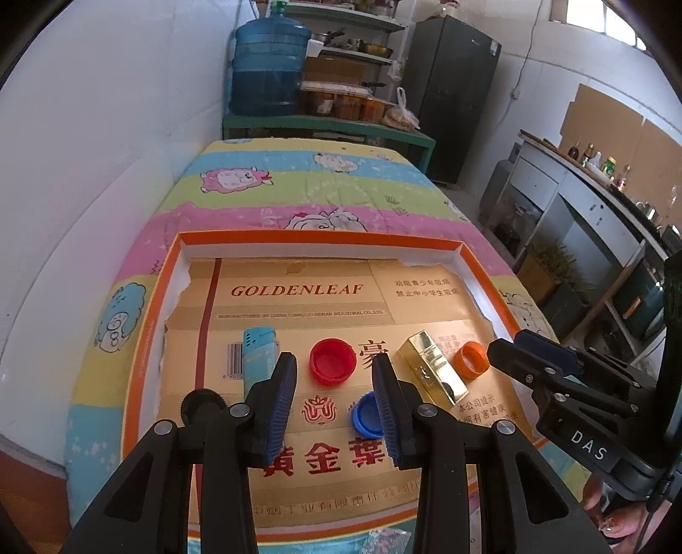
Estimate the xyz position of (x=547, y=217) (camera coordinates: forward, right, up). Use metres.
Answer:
(0.957, 1.055, 0.368)

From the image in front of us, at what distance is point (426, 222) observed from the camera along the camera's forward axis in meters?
0.362

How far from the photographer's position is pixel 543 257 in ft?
3.331

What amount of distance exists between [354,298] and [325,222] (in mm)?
121

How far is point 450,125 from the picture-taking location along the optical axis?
161.8 cm

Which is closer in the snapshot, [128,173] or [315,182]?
[128,173]

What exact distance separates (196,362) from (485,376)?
8.97 inches

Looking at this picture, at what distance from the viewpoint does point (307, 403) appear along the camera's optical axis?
15.7 centimetres

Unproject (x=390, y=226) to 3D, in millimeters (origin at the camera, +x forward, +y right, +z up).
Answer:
(330, 71, 85)

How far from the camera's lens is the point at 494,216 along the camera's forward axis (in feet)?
4.360

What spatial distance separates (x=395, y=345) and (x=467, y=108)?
7.244 feet

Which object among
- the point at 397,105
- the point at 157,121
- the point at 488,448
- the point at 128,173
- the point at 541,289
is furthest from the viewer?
the point at 541,289

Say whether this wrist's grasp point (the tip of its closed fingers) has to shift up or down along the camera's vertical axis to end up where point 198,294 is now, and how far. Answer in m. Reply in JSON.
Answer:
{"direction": "up", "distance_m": 0.032}

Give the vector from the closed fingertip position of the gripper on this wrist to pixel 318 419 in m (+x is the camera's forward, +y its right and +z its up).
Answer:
(0.021, -0.011, -0.045)

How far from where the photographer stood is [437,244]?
270 millimetres

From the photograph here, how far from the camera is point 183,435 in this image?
0.065 metres

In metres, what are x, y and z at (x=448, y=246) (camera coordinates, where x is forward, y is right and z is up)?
(0.273, 0.126, 0.051)

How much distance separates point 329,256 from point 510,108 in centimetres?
229.8

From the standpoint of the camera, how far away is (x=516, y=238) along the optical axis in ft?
4.015

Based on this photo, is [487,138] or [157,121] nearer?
[157,121]

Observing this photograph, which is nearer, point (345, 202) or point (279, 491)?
point (279, 491)

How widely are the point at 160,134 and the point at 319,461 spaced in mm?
442

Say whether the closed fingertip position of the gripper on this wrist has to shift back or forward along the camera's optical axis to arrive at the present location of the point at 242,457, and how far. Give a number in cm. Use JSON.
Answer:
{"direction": "back", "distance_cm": 7.0}

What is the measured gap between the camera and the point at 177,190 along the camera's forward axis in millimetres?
328

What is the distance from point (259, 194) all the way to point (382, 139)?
216.6 centimetres

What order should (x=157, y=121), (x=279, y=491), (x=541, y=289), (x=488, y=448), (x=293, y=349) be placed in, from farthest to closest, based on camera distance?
(x=541, y=289)
(x=157, y=121)
(x=293, y=349)
(x=279, y=491)
(x=488, y=448)

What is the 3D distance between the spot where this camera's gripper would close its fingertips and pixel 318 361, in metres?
0.043
